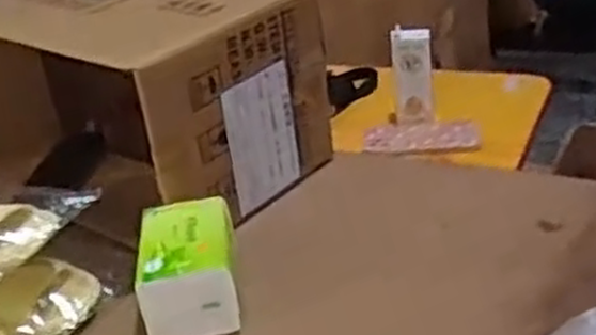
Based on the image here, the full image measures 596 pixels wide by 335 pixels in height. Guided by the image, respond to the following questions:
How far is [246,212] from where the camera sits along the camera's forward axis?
0.962m

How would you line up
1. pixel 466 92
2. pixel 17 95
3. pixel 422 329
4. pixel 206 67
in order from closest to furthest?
pixel 422 329 < pixel 206 67 < pixel 17 95 < pixel 466 92

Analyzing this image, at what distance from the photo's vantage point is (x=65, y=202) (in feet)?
2.850

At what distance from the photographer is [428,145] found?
1.061 metres

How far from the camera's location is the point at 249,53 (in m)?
0.900

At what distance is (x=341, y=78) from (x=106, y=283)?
51.9 centimetres

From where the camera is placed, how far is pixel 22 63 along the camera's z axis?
3.452ft

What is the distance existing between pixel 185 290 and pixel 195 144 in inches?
6.68

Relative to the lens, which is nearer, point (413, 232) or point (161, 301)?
point (161, 301)

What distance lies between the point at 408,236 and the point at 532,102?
1.245 feet

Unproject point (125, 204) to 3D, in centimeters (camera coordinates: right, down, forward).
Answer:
(-19.7, 4.2, 99.1)

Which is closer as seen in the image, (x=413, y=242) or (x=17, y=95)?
(x=413, y=242)

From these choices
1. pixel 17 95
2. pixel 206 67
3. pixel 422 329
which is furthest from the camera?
pixel 17 95

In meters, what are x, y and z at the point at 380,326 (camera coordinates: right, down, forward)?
(0.077, 0.147, 0.779)

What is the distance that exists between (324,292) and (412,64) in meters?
0.388

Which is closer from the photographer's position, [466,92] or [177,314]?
[177,314]

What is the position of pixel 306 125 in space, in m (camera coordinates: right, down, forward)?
(0.010, -0.050, 1.004)

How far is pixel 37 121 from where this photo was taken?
1.083 metres

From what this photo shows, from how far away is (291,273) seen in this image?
0.876 meters

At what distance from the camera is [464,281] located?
808 mm

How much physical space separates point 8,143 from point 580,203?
69.3cm

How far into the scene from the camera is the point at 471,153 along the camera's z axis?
41.32 inches

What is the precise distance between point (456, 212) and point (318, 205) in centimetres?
16.6
